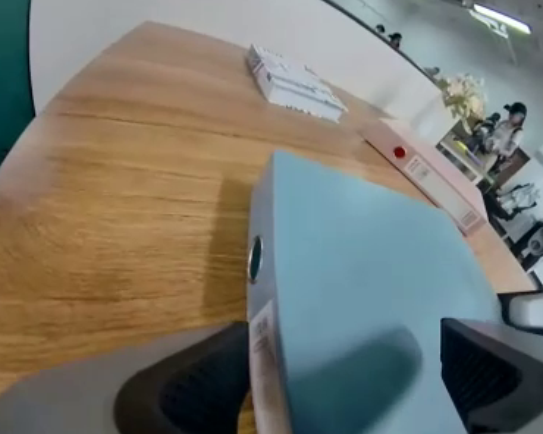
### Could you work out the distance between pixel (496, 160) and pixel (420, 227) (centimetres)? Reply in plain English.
Straight-line distance, pixel (496, 160) to pixel (420, 227): 284.5 centimetres.

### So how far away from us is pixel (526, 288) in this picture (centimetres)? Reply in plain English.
The camera sees pixel (526, 288) at a depth of 30.7 centimetres.

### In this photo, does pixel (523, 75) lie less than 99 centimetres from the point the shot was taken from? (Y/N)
N.

